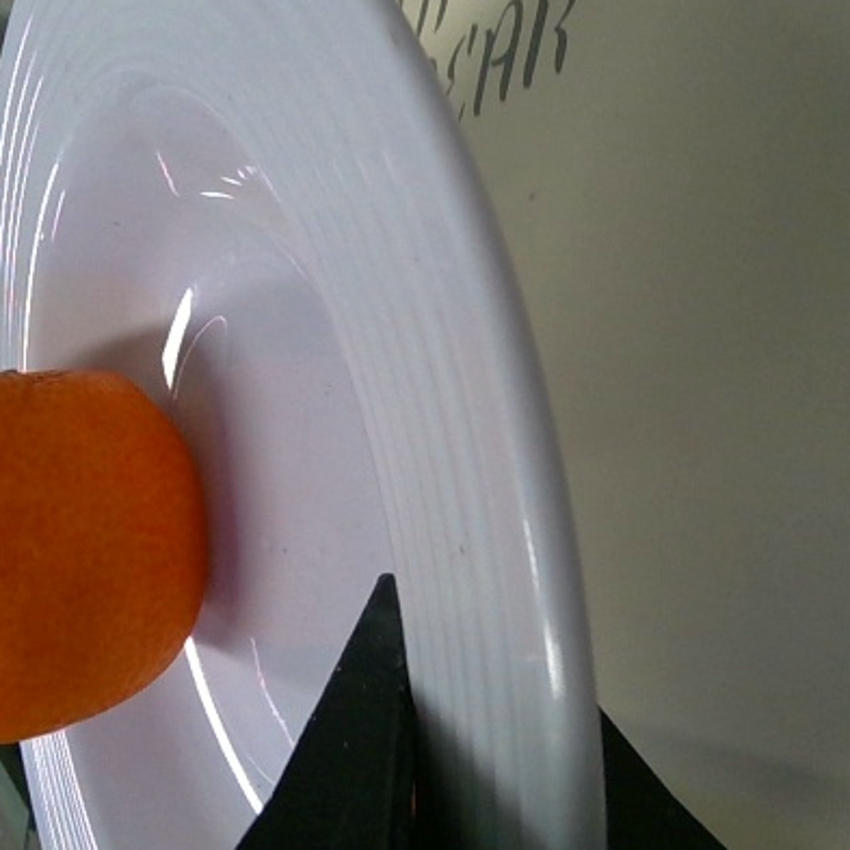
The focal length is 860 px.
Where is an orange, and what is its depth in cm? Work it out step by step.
Location: (18, 528)
Edges: (18, 375), (18, 738)
Apparent size = 738 - 375 = 363 px
Real size ≈ 6.2 cm
Distance = focal length × real size / apparent size = 860 × 6.2 / 363 = 14.7 cm
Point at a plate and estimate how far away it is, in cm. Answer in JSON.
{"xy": [238, 210], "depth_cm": 13.9}
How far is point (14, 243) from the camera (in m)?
0.200
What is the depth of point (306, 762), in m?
0.070
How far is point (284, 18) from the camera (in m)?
0.079
